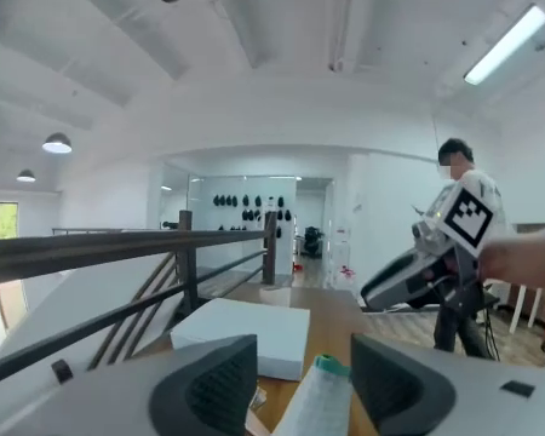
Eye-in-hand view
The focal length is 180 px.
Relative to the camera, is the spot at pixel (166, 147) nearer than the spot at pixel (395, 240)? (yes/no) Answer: No.
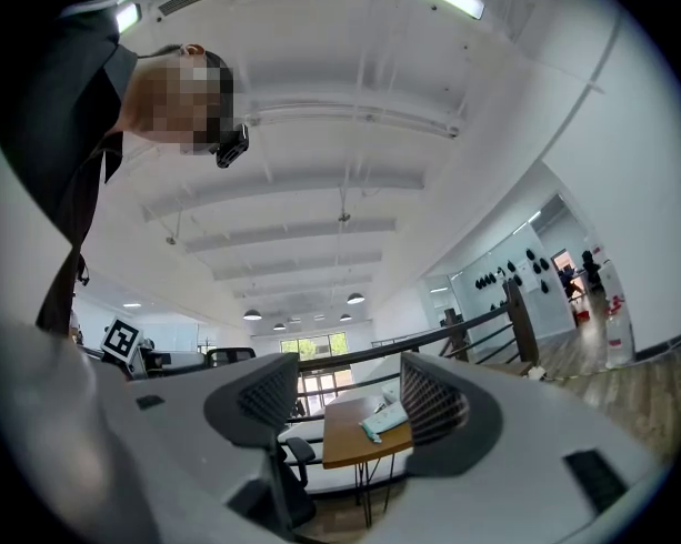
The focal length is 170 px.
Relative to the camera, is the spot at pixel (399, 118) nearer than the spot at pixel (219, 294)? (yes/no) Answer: Yes.
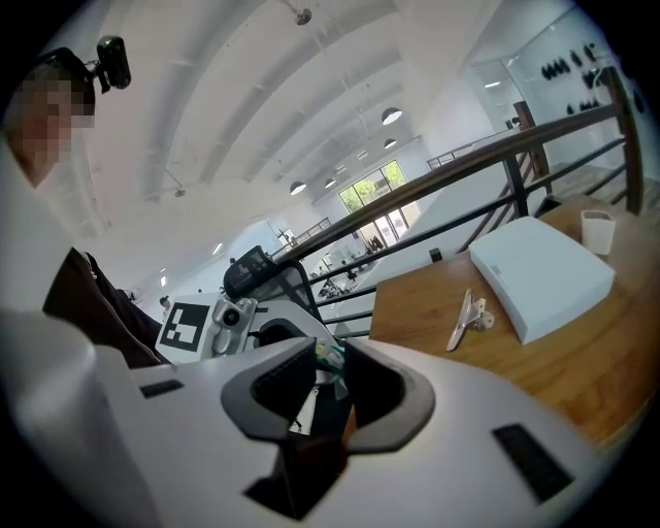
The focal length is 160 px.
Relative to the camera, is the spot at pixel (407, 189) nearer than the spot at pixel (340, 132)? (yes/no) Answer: Yes.
